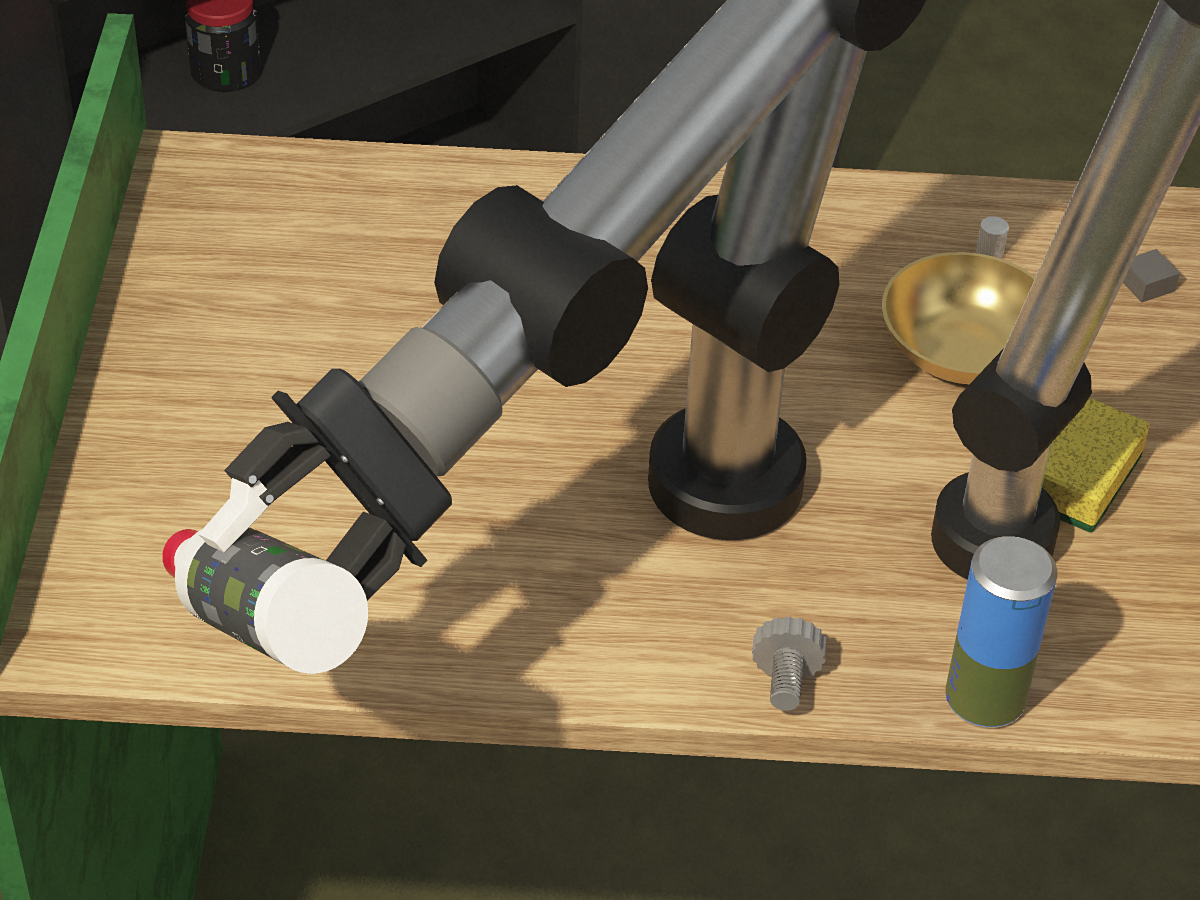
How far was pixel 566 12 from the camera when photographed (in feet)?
10.05

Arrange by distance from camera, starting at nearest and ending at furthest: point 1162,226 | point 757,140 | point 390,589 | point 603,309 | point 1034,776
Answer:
point 603,309
point 757,140
point 390,589
point 1162,226
point 1034,776

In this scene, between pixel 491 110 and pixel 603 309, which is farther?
pixel 491 110

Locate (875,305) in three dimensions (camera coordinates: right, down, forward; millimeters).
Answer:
(209, -110, 1922)

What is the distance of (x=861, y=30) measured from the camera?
149.1 centimetres

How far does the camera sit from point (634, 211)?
144.0 centimetres

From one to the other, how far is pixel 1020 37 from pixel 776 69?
2.17 meters

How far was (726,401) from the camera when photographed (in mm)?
1681

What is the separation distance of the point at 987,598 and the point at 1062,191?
57.1 cm

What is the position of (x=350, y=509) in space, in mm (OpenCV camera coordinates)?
(-173, 41, 1758)

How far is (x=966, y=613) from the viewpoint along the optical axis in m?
1.58

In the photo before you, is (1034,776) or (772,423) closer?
(772,423)

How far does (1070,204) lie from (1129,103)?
0.10 meters

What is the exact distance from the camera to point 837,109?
1550 mm

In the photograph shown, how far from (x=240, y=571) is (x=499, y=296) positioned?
21.6 centimetres

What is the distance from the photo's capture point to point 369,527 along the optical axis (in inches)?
55.64

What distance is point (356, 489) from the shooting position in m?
1.40
